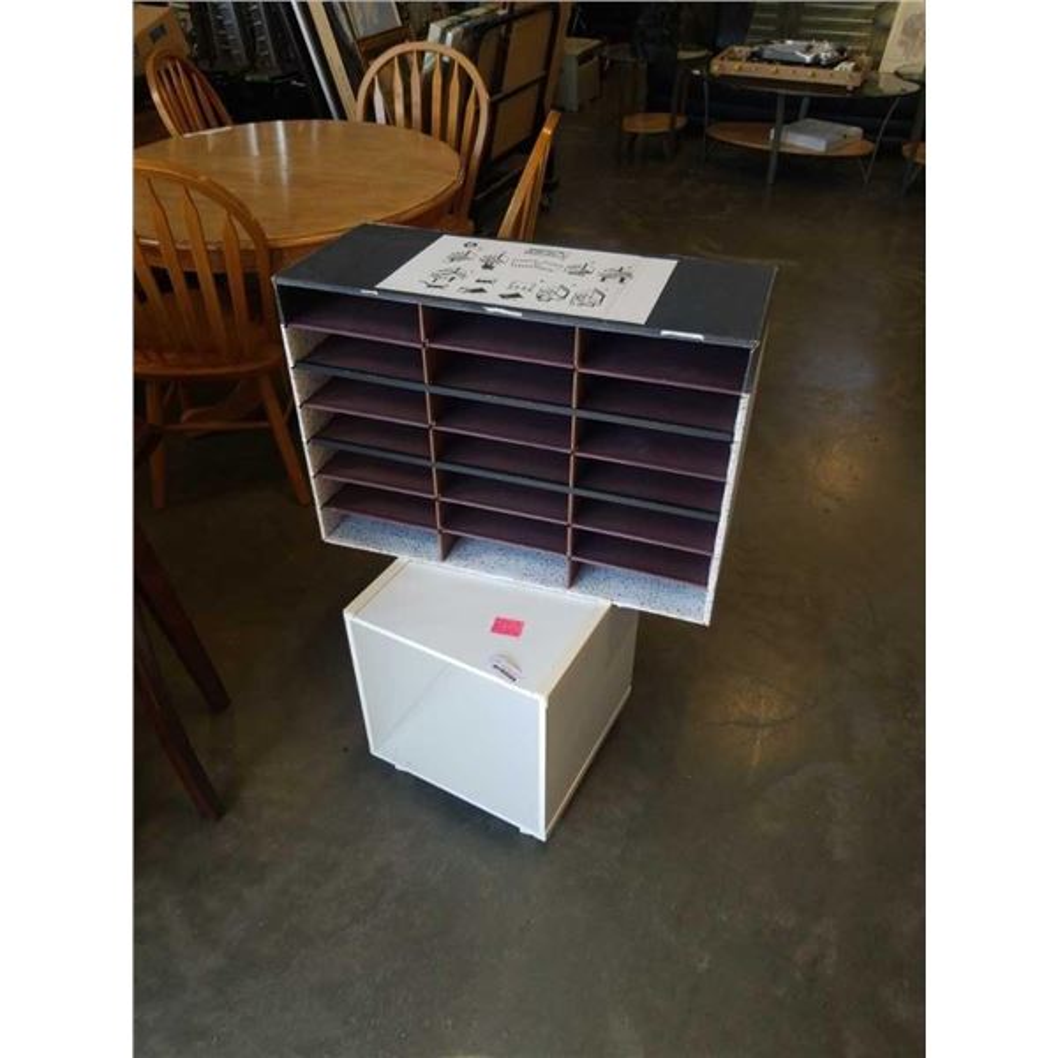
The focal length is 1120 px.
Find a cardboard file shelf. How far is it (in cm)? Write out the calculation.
Location: (528, 424)
Edges: (291, 374), (736, 466)
Span in the image = √((736 − 291)² + (466 − 374)²) = 454 px
True span ≈ 75.6 cm
Distance = focal length × true span / span in the image = 1120 × 75.6 / 454 = 186.5 cm
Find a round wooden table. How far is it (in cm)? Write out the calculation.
Location: (320, 175)
Edges: (136, 154), (461, 182)
Span in the image = √((461 − 136)² + (182 − 154)²) = 326 px
True span ≈ 83.9 cm
Distance = focal length × true span / span in the image = 1120 × 83.9 / 326 = 288.2 cm
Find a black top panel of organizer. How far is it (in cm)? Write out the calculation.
Location: (678, 305)
Edges: (279, 274), (766, 309)
Span in the image = √((766 − 279)² + (309 − 274)²) = 488 px
True span ≈ 77.4 cm
Distance = focal length × true span / span in the image = 1120 × 77.4 / 488 = 177.6 cm
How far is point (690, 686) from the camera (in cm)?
244.1
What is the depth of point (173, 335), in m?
2.681
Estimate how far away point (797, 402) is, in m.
3.455
